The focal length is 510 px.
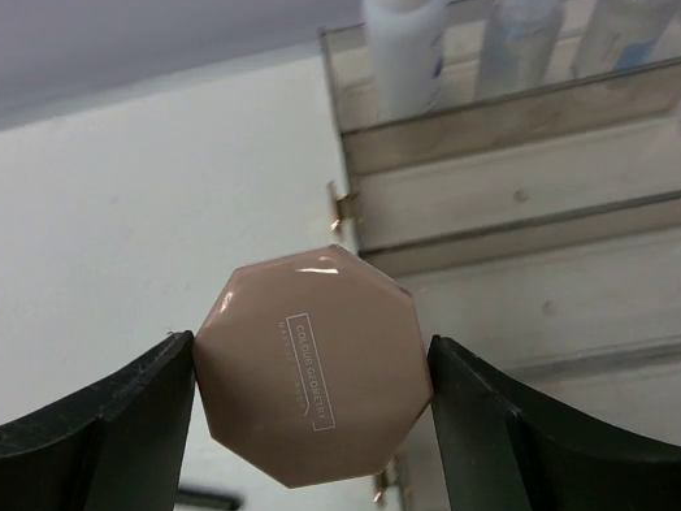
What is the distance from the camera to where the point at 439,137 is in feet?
1.118

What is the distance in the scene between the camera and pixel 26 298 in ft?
1.265

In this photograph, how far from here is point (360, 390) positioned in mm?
128

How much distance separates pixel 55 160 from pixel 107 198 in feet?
0.221

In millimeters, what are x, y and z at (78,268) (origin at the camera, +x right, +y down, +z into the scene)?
(-204, 10, 387)

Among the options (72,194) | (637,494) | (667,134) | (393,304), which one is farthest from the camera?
(72,194)

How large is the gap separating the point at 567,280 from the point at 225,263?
23.2 centimetres

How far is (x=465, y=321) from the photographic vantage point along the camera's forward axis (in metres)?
0.335

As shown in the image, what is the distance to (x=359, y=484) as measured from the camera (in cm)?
31.2

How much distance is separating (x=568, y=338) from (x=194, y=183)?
287 mm

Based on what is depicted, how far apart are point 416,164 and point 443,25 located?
0.111 meters

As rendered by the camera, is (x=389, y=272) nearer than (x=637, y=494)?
No

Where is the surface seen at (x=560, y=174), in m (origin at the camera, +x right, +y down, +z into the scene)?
(0.149, -0.054, 0.357)

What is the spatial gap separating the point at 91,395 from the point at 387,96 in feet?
0.876

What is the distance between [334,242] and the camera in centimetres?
36.5

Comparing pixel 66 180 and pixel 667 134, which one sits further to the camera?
pixel 66 180

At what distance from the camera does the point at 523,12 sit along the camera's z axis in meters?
0.271

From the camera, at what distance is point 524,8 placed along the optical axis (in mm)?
269

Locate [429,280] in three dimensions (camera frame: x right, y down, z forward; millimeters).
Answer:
(59, 17, 346)

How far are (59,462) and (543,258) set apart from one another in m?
0.324

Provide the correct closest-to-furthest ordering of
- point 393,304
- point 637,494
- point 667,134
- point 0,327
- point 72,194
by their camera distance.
point 637,494 < point 393,304 < point 667,134 < point 0,327 < point 72,194

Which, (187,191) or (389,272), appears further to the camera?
(187,191)

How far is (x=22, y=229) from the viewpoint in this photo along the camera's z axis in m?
0.406
